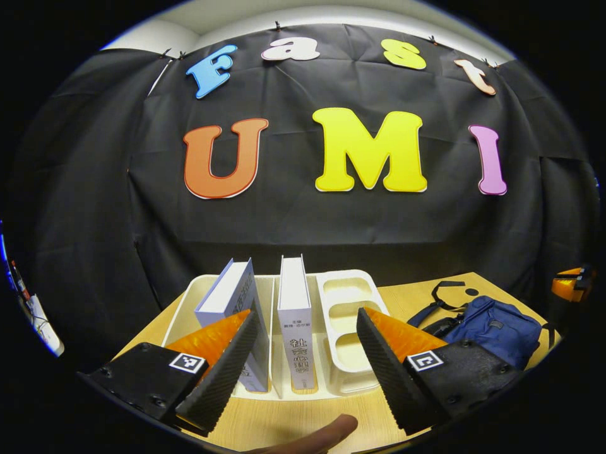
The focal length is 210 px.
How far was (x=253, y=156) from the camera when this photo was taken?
547 mm

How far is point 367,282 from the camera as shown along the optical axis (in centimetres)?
33.0

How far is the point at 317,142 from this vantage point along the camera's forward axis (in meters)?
0.53

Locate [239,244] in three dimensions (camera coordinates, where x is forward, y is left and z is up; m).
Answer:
(0.580, 0.192, -0.061)

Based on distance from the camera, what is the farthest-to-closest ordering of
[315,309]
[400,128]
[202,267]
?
[202,267] → [400,128] → [315,309]

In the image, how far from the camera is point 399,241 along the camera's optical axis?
21.50 inches

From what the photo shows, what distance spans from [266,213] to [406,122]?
0.54 m

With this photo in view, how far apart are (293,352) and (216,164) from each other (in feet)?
1.92

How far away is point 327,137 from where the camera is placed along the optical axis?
0.52 meters

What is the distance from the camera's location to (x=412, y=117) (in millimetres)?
462

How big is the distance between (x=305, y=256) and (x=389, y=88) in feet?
2.24

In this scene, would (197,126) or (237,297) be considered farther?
(197,126)

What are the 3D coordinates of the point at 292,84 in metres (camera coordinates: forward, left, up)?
(0.497, 0.036, 0.536)

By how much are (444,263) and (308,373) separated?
0.60 m

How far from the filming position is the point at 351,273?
35.0cm

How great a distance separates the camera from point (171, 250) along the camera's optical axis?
612 millimetres

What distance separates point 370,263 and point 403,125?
49.2cm

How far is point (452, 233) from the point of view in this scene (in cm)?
52.2

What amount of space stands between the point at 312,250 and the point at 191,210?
0.41 metres

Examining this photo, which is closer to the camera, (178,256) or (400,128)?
(400,128)

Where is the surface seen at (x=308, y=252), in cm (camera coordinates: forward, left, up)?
(57.2, -1.7, -8.4)

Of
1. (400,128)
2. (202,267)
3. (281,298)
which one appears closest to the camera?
(281,298)
